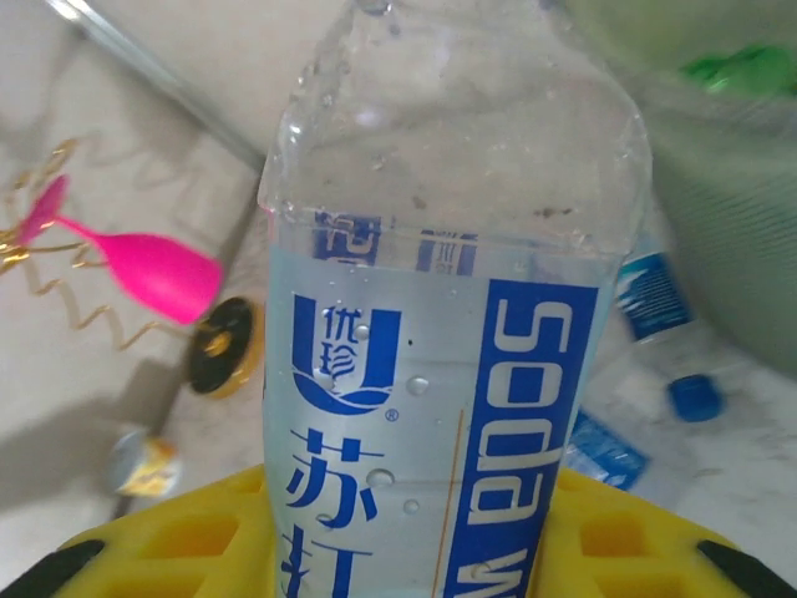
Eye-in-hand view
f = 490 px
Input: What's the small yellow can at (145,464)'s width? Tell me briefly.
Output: The span of the small yellow can at (145,464) from edge to edge is 9.4 cm.
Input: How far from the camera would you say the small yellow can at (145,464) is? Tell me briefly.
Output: The z-distance from the camera to the small yellow can at (145,464) is 62.4 cm.
